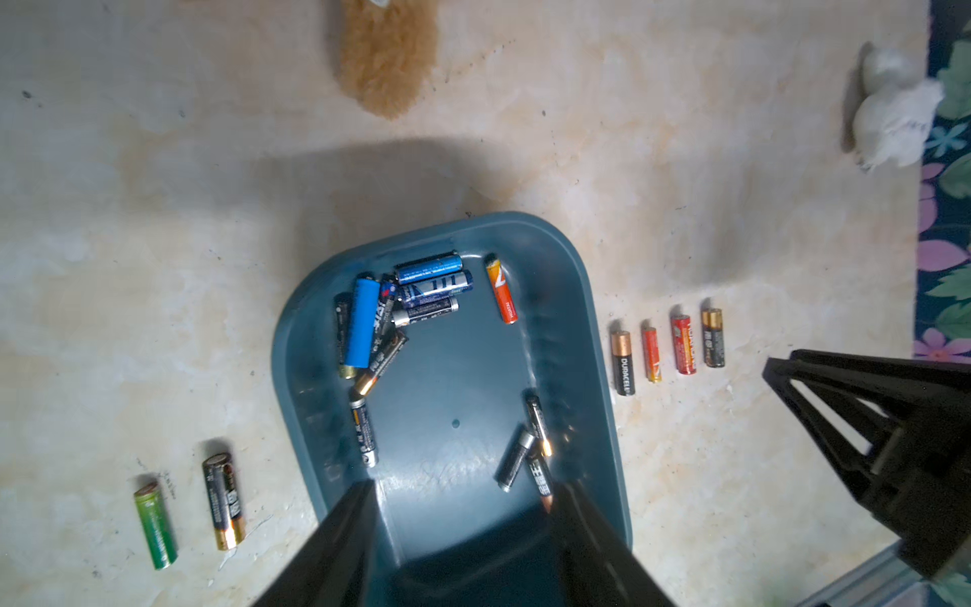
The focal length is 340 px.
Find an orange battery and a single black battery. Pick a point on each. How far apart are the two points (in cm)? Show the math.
Orange battery: pixel (501, 289), depth ≈ 23.3 cm
Single black battery: pixel (364, 431), depth ≈ 21.3 cm
Offset across the image ≈ 12.1 cm
Depth offset = 23.3 - 21.3 = 2.0 cm
Straight-line distance = √(offset across the image² + depth offset²) = √(12.1² + 2.0²) = 12.3 cm
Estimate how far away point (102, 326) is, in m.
0.176
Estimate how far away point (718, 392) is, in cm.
32.3
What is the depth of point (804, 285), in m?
0.351
